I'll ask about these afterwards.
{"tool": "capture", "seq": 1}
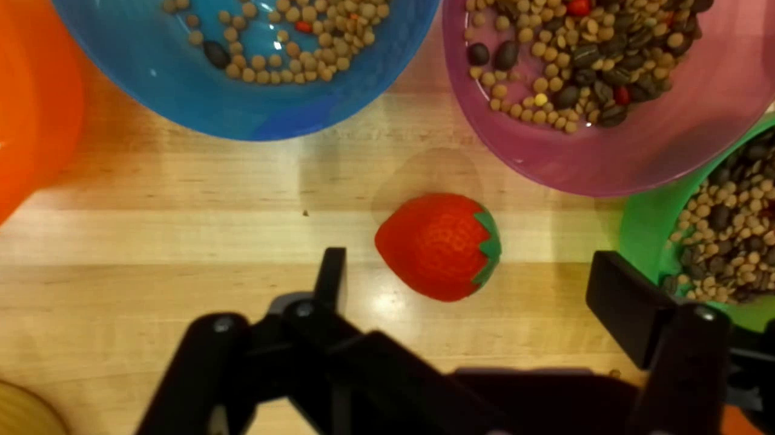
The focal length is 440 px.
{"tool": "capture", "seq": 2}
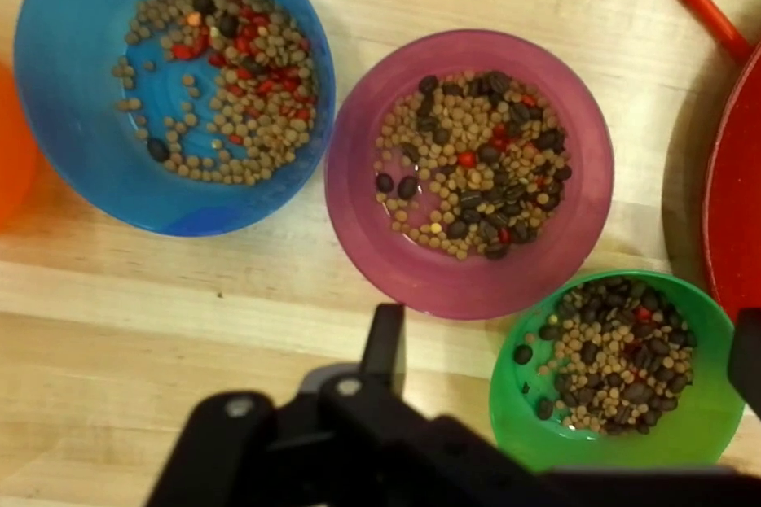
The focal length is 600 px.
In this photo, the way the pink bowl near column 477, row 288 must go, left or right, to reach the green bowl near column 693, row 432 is right.
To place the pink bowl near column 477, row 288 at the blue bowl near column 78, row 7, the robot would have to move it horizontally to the left in the image.
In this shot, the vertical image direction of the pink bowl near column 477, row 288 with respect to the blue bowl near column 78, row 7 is down.
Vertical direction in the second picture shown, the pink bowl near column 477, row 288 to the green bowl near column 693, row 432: down.
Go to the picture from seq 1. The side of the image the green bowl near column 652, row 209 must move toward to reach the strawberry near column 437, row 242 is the left.
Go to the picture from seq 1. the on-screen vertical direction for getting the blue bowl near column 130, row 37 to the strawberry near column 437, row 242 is down
